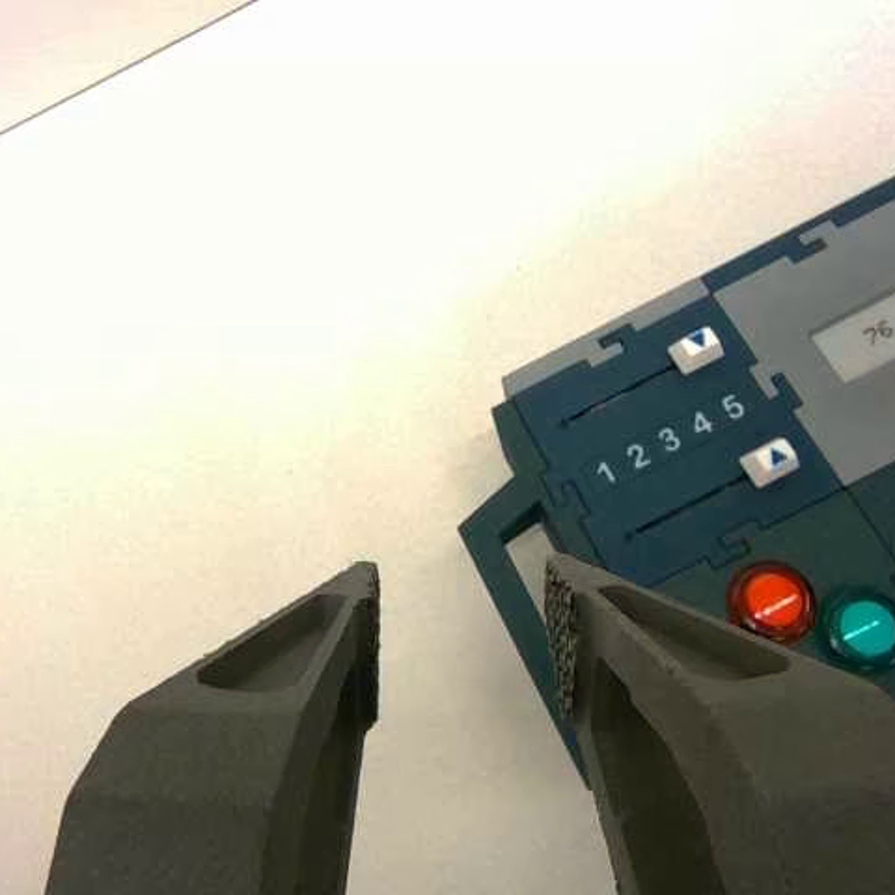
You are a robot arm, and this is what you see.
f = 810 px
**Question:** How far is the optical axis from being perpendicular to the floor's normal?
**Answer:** about 71°

